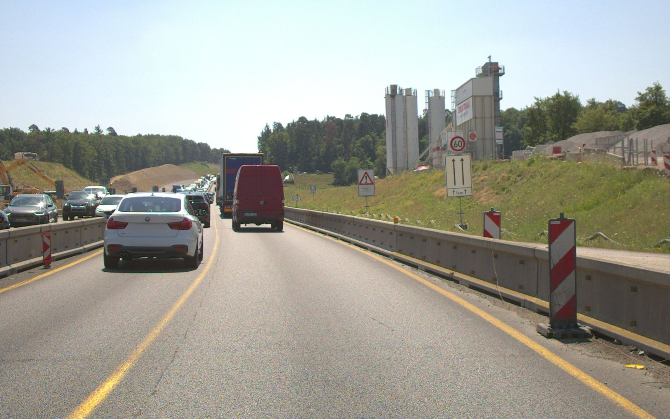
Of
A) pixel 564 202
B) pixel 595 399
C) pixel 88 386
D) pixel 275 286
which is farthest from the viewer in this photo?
pixel 564 202

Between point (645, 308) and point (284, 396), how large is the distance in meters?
4.18

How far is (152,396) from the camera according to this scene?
8.94 metres

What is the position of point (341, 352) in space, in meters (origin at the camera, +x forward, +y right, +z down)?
(11.27, 0.08, 1.38)

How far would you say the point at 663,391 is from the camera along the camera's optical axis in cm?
916

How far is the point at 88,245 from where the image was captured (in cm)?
2856

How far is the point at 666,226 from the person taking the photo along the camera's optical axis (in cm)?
4037

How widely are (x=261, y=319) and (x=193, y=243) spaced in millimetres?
7962

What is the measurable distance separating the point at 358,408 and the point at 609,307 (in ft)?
16.1

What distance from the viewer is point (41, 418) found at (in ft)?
26.3

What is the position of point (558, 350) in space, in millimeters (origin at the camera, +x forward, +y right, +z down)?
(11554, 2176, 1391)

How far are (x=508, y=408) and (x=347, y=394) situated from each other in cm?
127

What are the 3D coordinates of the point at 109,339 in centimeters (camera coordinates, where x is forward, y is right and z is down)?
(1223, -228, 137)

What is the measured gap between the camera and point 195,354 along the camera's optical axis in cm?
1124

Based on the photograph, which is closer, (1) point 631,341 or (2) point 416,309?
(1) point 631,341

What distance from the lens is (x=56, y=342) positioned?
12.1 metres

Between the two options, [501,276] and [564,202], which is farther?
[564,202]

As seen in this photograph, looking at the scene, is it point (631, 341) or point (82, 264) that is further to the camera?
point (82, 264)

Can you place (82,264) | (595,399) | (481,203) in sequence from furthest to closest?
(481,203) → (82,264) → (595,399)

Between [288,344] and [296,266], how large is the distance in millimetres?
12038

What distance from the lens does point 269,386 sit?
9298mm

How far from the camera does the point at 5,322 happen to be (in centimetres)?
1387

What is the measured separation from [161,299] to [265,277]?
4.28 metres
